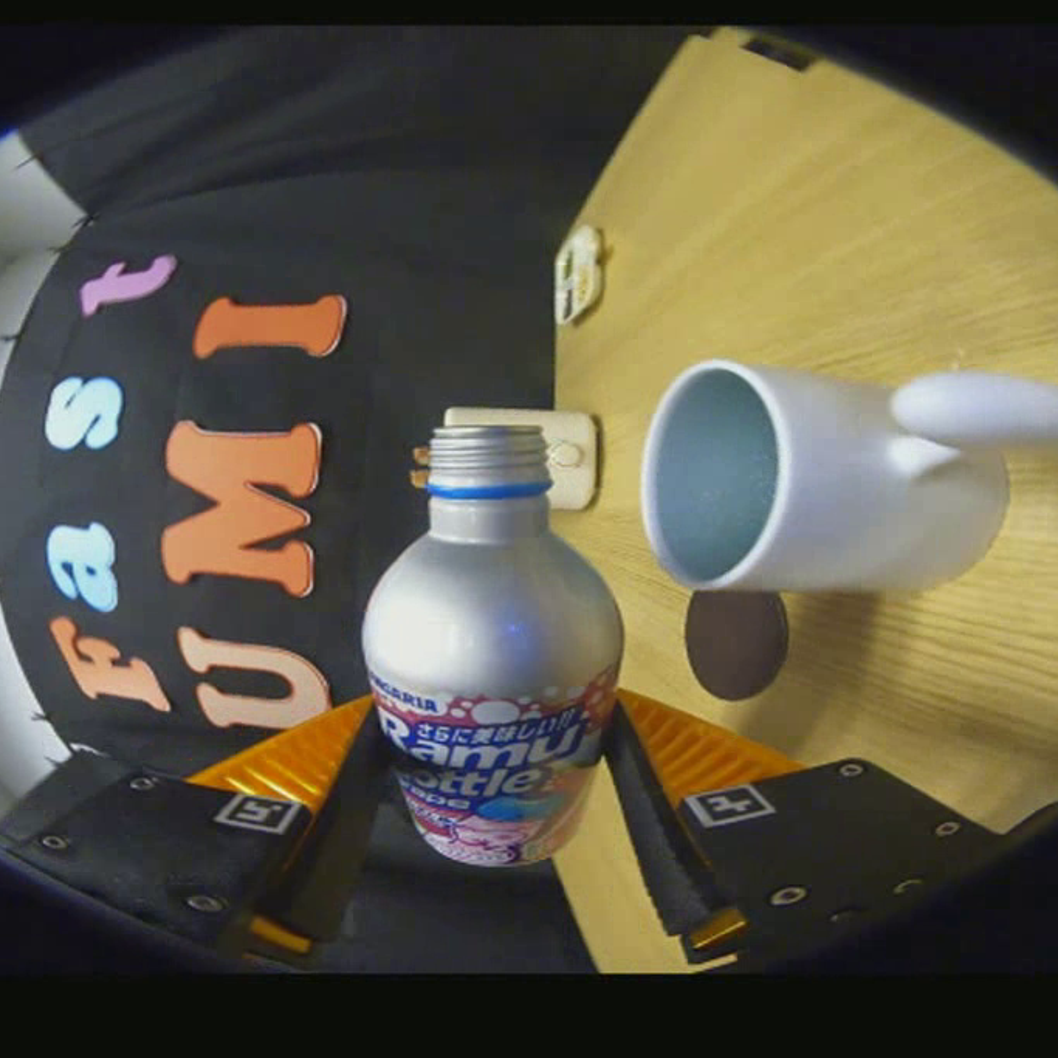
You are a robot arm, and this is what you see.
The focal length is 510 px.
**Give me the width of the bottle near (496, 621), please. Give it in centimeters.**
approximately 5.9 centimeters

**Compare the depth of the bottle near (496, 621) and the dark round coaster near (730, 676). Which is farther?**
the dark round coaster

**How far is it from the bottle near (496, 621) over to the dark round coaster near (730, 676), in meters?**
approximately 0.171 meters

